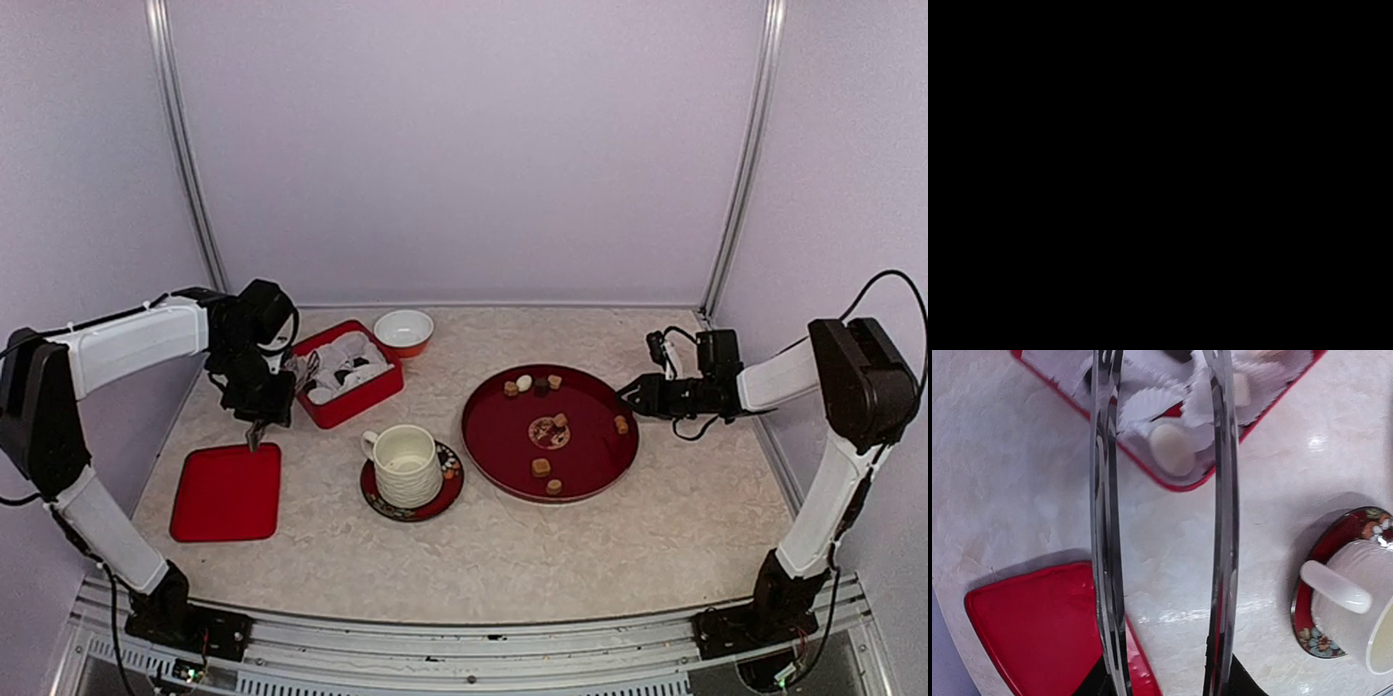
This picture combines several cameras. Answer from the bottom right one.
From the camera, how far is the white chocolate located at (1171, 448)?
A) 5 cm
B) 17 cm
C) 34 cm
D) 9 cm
B
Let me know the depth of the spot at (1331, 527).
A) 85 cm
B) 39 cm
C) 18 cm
C
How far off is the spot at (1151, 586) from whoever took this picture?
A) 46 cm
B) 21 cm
B
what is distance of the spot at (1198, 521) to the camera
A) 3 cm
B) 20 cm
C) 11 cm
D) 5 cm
B
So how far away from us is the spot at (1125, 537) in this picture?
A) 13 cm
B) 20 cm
B
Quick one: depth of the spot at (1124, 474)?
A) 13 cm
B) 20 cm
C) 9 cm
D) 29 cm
B
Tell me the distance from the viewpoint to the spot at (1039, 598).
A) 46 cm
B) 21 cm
B
